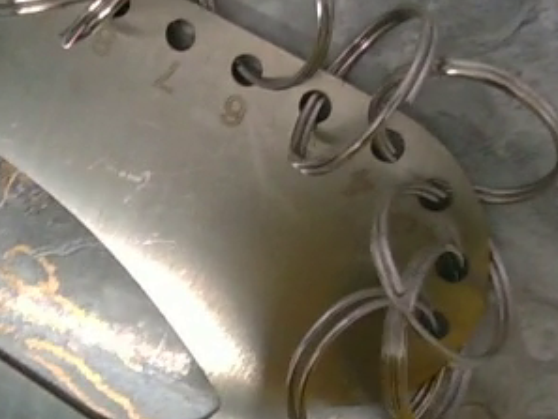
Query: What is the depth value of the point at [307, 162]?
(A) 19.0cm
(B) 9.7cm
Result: (B) 9.7cm
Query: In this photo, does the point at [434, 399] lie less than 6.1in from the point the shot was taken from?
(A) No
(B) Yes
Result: (B) Yes
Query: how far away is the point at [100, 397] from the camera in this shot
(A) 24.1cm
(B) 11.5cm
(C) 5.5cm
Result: (B) 11.5cm
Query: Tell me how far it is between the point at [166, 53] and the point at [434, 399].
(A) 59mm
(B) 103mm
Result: (A) 59mm
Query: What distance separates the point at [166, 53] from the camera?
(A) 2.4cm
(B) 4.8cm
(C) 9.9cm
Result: (C) 9.9cm
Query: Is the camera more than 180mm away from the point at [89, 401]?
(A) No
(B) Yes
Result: (A) No
